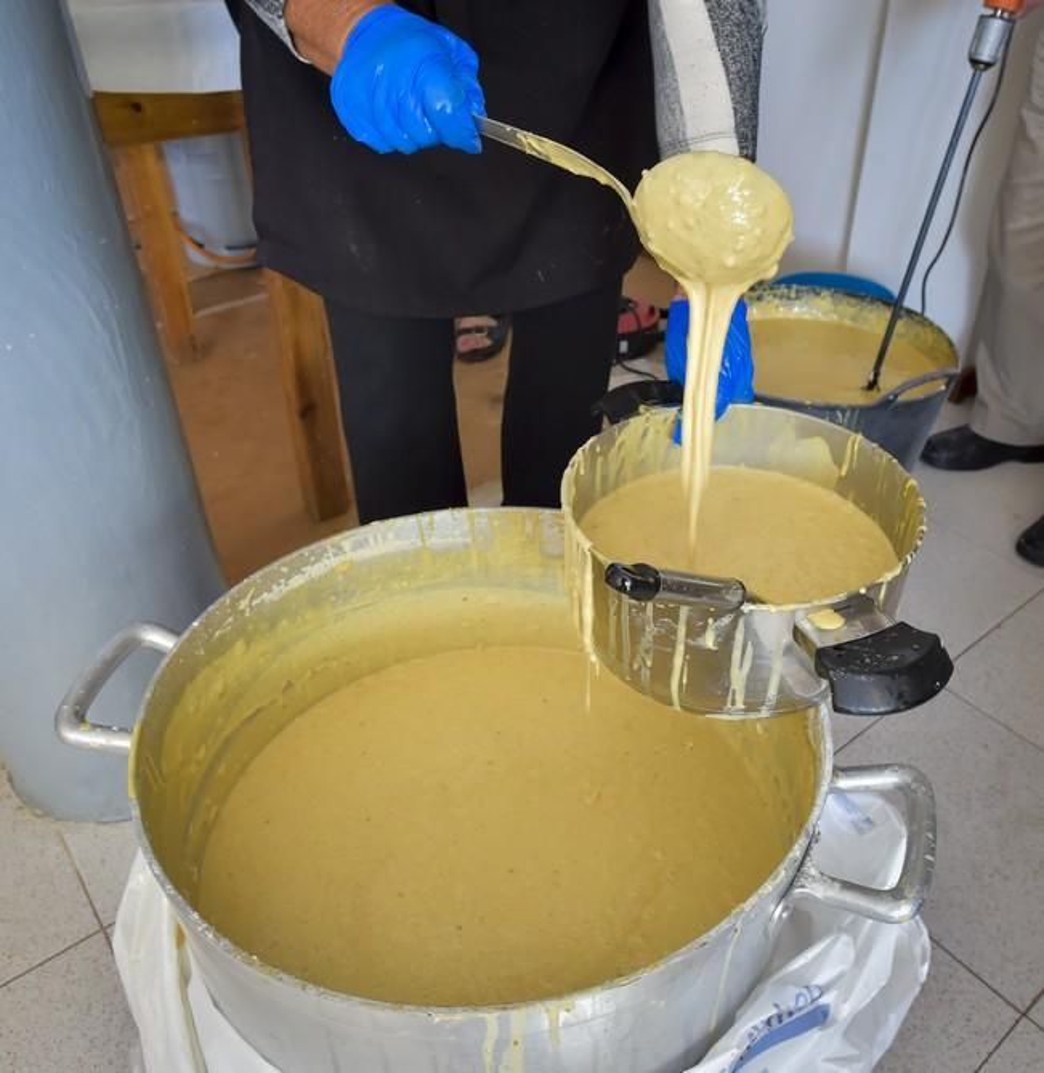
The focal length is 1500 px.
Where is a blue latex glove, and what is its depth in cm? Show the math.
Location: (730, 358)
Opposite edges: (671, 303), (752, 400)
Size in the image = √((752 - 671)² + (400 - 303)²) = 126 px
Physical size ≈ 11.3 cm
Distance = focal length · physical size / size in the image = 1500 · 11.3 / 126 = 134.5 cm
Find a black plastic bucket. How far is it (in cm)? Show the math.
Location: (889, 406)
Opposite edges: (764, 284), (934, 422)
Size in the image = √((934 - 764)² + (422 - 284)²) = 219 px
Physical size ≈ 26.7 cm
Distance = focal length · physical size / size in the image = 1500 · 26.7 / 219 = 182.9 cm
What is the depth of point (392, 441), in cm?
154.0
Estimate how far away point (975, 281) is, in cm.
229.8
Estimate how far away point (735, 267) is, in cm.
111.9
